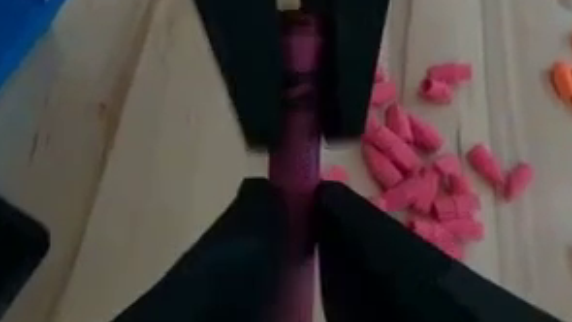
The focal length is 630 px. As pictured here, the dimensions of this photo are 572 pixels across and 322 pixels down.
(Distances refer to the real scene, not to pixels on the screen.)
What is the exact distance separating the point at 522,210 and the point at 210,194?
0.603ft

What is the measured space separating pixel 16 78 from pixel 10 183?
0.050 m

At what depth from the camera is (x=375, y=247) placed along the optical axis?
82 millimetres

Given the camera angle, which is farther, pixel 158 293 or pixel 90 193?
pixel 90 193

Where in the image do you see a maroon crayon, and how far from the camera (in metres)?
[295, 233], 0.104 metres

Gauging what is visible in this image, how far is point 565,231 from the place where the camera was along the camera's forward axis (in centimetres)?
37.1

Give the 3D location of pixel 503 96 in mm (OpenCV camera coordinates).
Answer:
(134, -41, 400)

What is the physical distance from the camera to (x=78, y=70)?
28.3cm

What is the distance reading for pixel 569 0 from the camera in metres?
0.479

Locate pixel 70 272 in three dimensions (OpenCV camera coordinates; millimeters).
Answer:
(-85, 43, 246)

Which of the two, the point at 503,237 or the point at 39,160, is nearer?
the point at 39,160

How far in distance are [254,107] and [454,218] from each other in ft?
0.832

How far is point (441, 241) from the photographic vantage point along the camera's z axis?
1.053ft

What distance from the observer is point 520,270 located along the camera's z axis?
345mm

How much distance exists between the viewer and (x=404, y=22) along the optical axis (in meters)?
0.391

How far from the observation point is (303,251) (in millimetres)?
107

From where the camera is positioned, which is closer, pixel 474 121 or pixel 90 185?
pixel 90 185

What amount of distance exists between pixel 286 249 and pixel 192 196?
0.604 feet
